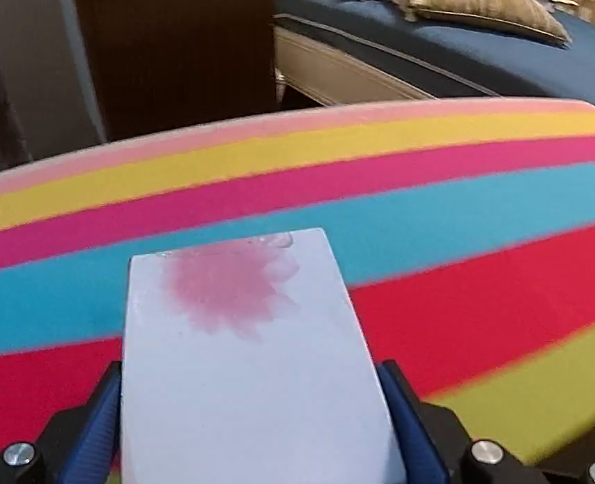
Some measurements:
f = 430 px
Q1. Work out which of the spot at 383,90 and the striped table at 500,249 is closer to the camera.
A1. the striped table at 500,249

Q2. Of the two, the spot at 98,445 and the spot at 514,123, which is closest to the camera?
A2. the spot at 98,445

